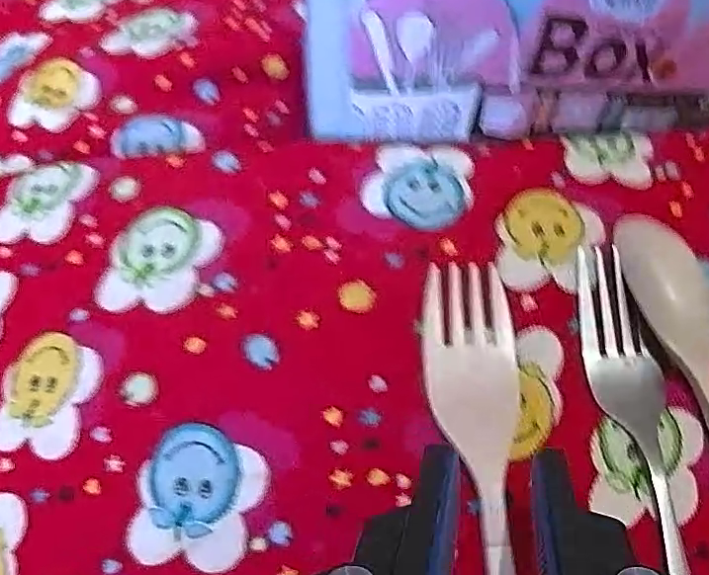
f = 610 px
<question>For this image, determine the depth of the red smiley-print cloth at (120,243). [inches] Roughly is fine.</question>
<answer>7</answer>
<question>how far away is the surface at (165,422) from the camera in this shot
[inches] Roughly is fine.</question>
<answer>6</answer>
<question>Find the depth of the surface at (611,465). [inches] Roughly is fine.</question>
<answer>6</answer>
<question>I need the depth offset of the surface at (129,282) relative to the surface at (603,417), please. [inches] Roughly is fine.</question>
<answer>1</answer>
